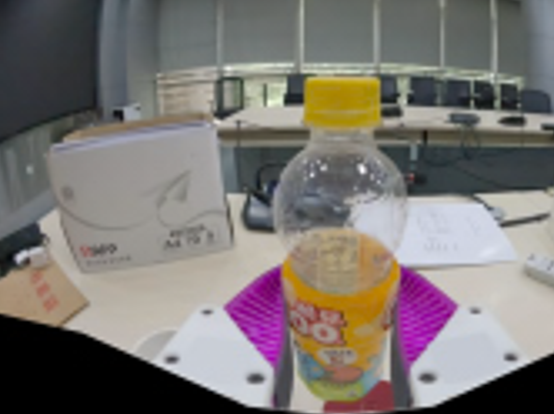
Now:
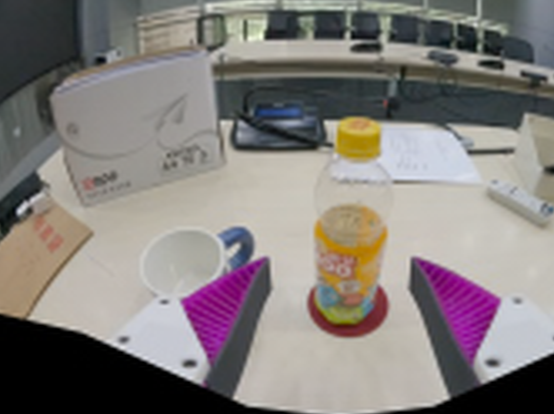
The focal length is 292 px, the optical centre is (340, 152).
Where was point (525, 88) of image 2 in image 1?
[547, 141]
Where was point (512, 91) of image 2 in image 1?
[534, 146]
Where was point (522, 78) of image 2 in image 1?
[543, 131]
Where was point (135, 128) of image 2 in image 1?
[134, 202]
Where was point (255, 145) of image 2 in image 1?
[268, 225]
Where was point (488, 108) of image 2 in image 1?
[512, 167]
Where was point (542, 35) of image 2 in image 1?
out of view
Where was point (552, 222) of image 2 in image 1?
out of view
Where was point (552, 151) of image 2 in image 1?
out of view
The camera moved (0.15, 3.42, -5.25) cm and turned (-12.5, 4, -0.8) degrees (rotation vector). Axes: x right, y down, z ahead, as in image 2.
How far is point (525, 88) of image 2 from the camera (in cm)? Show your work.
Same point in image 1: (547, 141)
Lens distortion: too large to triangulate
Depth ≈ 172.4 cm
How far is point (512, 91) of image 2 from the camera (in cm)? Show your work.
Same point in image 1: (534, 146)
Lens distortion: too large to triangulate
Depth ≈ 175.2 cm
